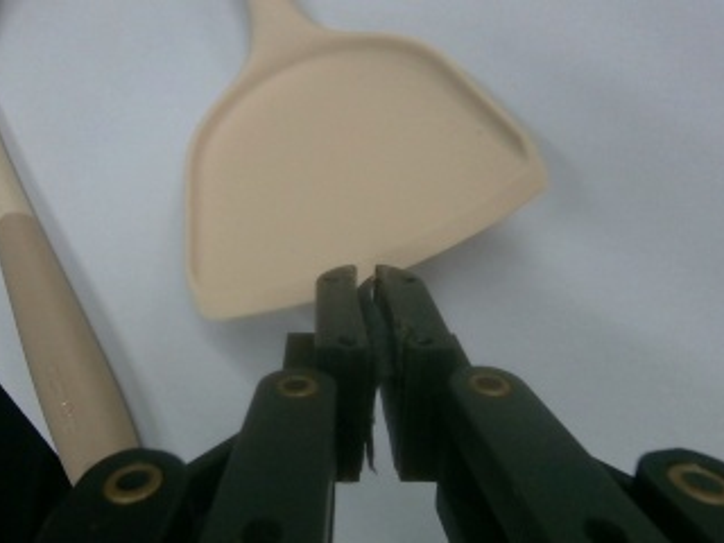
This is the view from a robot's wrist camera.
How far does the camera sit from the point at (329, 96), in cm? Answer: Looks like 17.2 cm.
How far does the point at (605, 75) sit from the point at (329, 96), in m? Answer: Somewhere around 0.095 m.
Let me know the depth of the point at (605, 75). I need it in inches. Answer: 6.9 in.
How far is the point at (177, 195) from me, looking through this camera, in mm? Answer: The camera is 179 mm from the point at (177, 195).
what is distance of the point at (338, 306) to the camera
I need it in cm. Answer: About 9.0 cm from the camera.
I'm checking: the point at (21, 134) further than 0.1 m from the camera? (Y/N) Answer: Y
